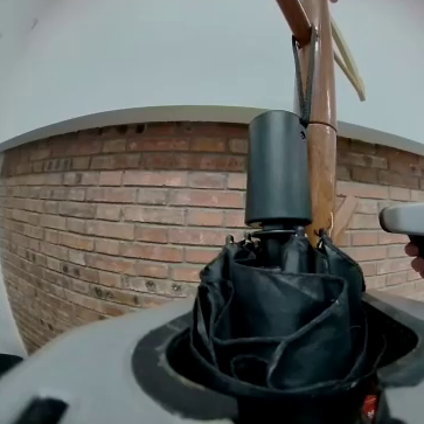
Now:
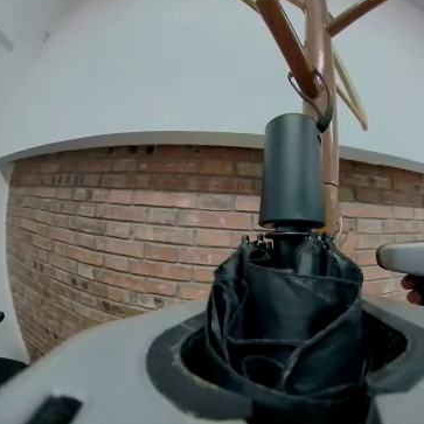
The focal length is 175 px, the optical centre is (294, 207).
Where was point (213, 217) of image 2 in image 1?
[205, 196]
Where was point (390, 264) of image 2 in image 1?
[395, 225]
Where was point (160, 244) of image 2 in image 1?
[151, 225]
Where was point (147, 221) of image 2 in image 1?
[137, 202]
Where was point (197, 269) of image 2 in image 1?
[189, 249]
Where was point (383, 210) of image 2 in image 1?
[379, 191]
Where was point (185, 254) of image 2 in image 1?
[176, 234]
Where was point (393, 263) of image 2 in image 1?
[397, 223]
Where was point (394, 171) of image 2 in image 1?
[390, 151]
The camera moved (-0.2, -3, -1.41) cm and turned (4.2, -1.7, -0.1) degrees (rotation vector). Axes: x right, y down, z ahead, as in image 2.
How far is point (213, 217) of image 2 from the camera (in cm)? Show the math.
Same point in image 1: (205, 196)
Lens distortion: too large to triangulate
Depth ≈ 52.9 cm
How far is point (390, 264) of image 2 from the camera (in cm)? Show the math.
Same point in image 1: (395, 225)
Lens distortion: too large to triangulate
Depth ≈ 14.6 cm
